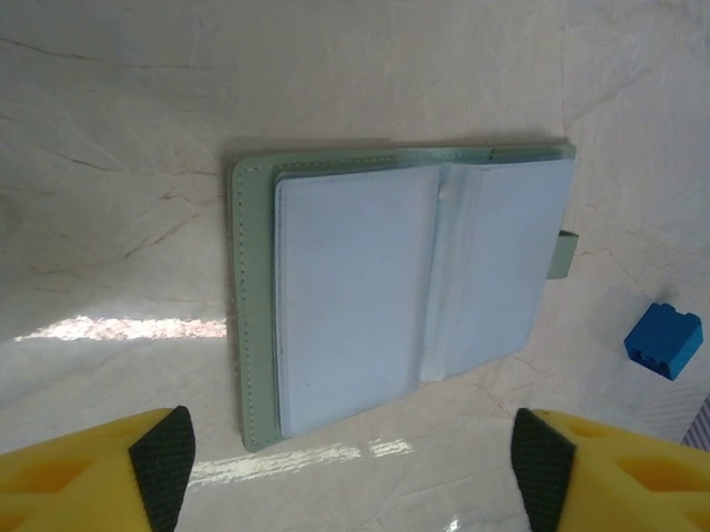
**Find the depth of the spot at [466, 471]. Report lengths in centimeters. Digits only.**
26

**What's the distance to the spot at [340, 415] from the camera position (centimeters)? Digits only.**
17

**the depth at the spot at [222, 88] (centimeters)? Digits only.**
11

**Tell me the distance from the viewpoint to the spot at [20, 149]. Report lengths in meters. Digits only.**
0.09

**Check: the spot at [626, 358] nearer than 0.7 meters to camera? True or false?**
true

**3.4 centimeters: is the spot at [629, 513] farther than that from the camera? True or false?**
true

